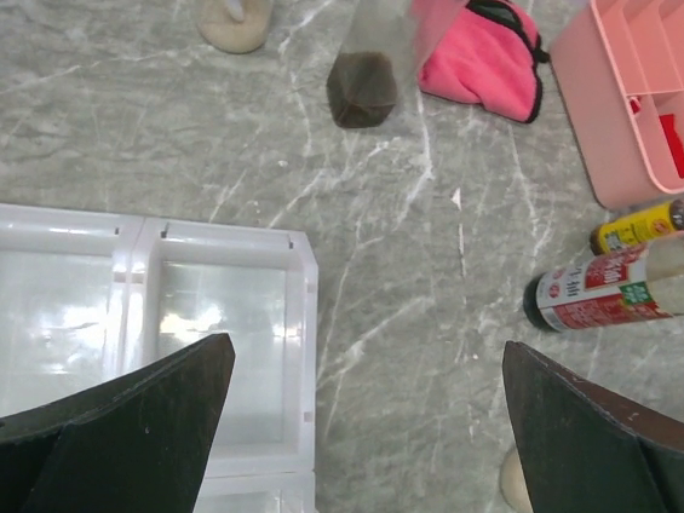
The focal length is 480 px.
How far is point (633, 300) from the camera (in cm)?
36.8
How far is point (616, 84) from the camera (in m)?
0.483
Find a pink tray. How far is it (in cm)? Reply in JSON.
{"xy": [662, 53], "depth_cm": 55.4}
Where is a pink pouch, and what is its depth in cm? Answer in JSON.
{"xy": [488, 55], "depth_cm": 50.9}
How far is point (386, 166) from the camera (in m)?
0.463
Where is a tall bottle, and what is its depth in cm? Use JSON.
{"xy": [676, 275], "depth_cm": 34.1}
